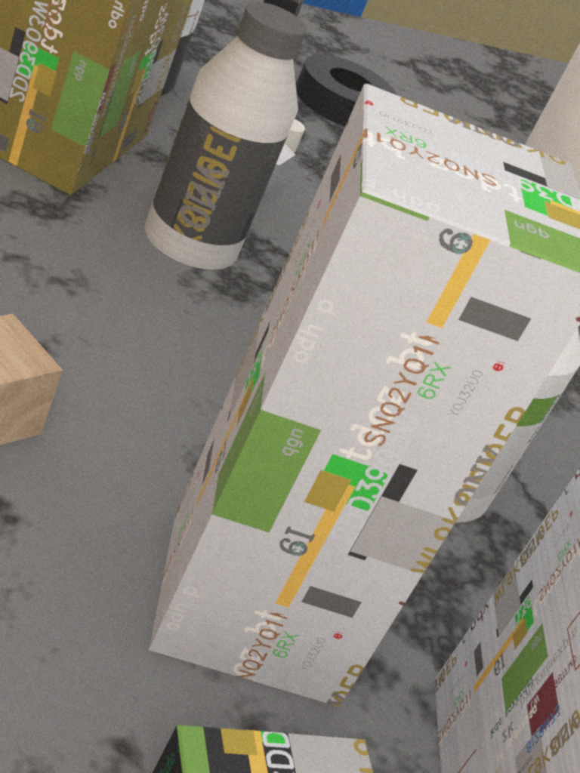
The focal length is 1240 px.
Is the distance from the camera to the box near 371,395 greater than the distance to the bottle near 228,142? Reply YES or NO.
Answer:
NO
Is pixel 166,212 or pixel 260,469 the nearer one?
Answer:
pixel 260,469
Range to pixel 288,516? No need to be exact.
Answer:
386 millimeters
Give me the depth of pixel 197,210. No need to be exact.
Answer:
607 millimeters
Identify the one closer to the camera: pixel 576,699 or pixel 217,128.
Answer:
pixel 576,699
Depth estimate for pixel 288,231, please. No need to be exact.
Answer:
691 millimeters
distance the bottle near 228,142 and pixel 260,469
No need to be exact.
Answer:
253 millimeters
